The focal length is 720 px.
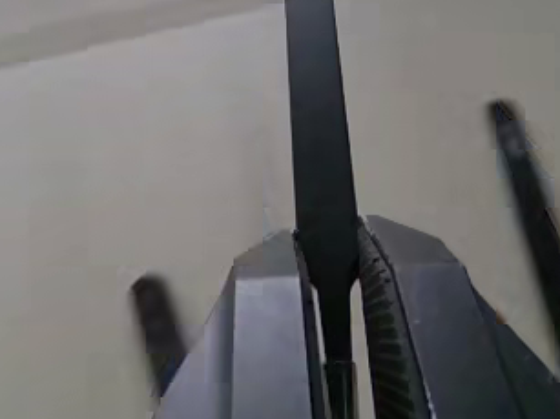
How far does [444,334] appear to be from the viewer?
0.069m

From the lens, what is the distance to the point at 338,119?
10.6 centimetres

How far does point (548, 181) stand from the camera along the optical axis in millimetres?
136

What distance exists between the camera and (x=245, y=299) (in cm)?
7.3

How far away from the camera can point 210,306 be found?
0.386 ft

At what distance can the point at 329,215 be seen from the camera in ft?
0.326

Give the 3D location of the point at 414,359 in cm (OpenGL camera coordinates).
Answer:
(1.3, -1.4, -6.8)

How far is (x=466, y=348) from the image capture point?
0.068 meters

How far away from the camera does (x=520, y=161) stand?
13.9cm

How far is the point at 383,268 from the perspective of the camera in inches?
3.19
